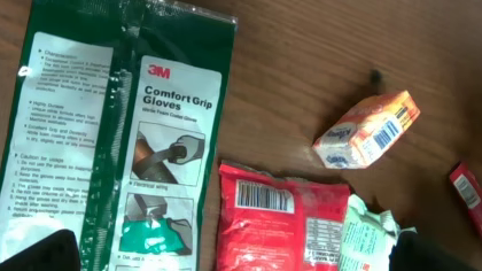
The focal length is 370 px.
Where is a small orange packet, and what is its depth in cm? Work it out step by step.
Position in the image: (373, 124)
Opposite edges: (326, 167), (407, 94)
Span in the image = √((407 − 326)² + (167 − 94)²) = 109 px
Actual span ≈ 8.6 cm
Distance from the camera = focal length × actual span ÷ span in the image = 370 × 8.6 ÷ 109 = 29.2 cm
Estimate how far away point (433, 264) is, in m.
0.075
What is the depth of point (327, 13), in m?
0.336
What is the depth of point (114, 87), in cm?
24.5
